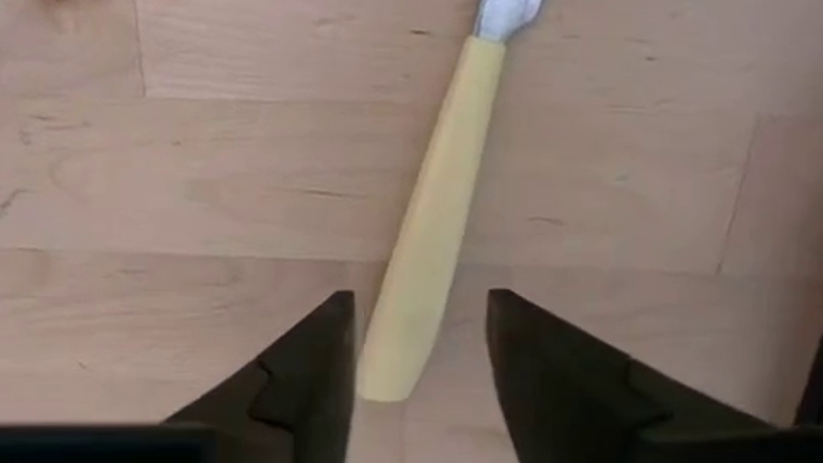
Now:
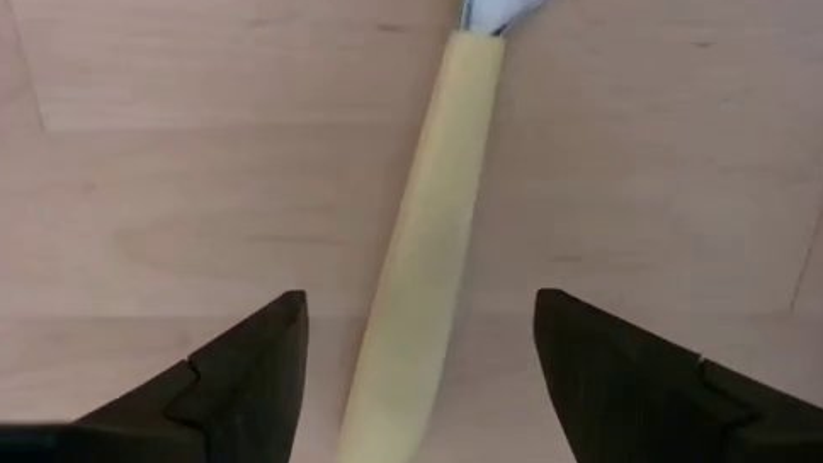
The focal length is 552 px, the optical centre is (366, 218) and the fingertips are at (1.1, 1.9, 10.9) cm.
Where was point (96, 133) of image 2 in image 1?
[186, 101]
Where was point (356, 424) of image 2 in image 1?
[373, 350]
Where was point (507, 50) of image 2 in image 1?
[507, 54]
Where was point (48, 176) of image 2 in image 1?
[143, 133]
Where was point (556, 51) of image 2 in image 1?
[544, 55]
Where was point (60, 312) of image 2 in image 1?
[136, 248]
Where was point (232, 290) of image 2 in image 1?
[279, 234]
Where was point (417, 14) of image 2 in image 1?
[441, 23]
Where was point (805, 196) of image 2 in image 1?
[725, 181]
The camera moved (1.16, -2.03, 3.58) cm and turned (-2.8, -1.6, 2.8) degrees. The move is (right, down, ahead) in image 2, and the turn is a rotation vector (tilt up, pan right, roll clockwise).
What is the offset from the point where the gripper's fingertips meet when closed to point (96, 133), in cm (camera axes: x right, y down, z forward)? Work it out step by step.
Same point in image 1: (186, 101)
Lens distortion: small
Corrected for the turn = (186, 101) rotated by (2.8, 1.6, -2.8) degrees = (195, 82)
Parallax in x = 195 − 96 = 99 px
Pixels from centre = 195 − 366 = -171 px
Depth = (focal length × move right − pixels from centre × move ahead) ÷ parallax = (552 × 1.16 − (-171) × 3.58) ÷ 99 = (640.32 − (-612.18)) ÷ 99 = 1252.5 ÷ 99 = 12.7 cm
Right of the camera = (x − centre x) × depth ÷ focal length = (96 − 366) × 12.7 ÷ 552 = -6.2 cm
Down from the camera = (y − centre y) × depth ÷ focal length = (133 − 218) × 12.7 ÷ 552 = -2.0 cm
Offset = (right, down, depth) − fingertips = (-6.2, -2.0, 12.7) − (1.1, 1.9, 10.9) = (-7.3, -3.9, 1.8) cm
Between the fingers? no
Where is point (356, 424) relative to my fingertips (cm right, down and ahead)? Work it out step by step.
Same point in image 1: (373, 350)
Lens distortion: small
Corrected for the turn = (373, 350) rotated by (2.8, 1.6, -2.8) degrees = (394, 321)
Parallax in y = 321 − 424 = -103 px
Pixels from centre = 321 − 218 = 103 px
Depth = (focal length × move down − pixels from centre × move ahead) ÷ parallax = (552 × (-2.03) − 103 × 3.58) ÷ (-103) = (-1120.56 − 368.74) ÷ (-103) = -1489.3 ÷ (-103) = 14.5 cm
Right of the camera = (x − centre x) × depth ÷ focal length = (356 − 366) × 14.5 ÷ 552 = -0.3 cm
Down from the camera = (y − centre y) × depth ÷ focal length = (424 − 218) × 14.5 ÷ 552 = 5.4 cm
Offset = (right, down, depth) − fingertips = (-0.3, 5.4, 14.5) − (1.1, 1.9, 10.9) = (-1.4, 3.5, 3.6) cm
Between the fingers? no
